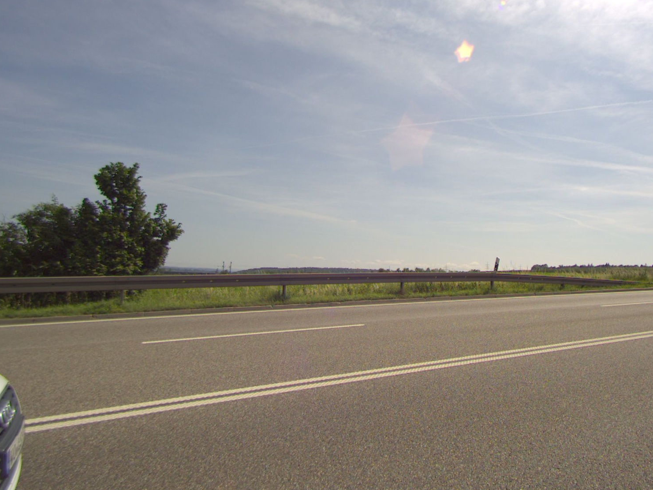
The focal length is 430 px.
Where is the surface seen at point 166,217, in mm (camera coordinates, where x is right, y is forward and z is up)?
(-4889, 13910, 823)

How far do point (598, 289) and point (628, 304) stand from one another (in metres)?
5.67

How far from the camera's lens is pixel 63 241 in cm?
1256

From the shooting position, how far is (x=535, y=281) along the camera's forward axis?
54.7ft

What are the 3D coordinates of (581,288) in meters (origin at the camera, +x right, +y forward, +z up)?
(10.43, 16.86, -1.69)

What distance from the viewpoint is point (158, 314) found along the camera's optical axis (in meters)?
10.1

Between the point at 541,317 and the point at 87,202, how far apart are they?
481 inches

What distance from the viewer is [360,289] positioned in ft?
51.1

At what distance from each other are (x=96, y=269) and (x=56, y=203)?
7.06ft

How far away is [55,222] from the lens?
12.5 meters

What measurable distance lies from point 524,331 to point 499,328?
46cm

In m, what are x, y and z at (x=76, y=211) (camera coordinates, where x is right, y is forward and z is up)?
(-6.84, 12.65, 0.87)

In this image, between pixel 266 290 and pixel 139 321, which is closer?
pixel 139 321

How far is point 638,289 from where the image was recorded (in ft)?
55.5

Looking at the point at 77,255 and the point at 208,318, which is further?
the point at 77,255

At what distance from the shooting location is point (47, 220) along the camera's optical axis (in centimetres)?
1269

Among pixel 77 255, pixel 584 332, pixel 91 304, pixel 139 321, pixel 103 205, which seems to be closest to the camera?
pixel 584 332

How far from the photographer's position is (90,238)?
12.5 m

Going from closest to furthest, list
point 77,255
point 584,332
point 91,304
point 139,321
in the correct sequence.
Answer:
point 584,332
point 139,321
point 91,304
point 77,255

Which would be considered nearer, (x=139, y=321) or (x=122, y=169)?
(x=139, y=321)

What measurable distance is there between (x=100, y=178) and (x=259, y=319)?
7117 mm

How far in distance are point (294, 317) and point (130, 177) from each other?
7276mm

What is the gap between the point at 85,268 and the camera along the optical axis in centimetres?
1216
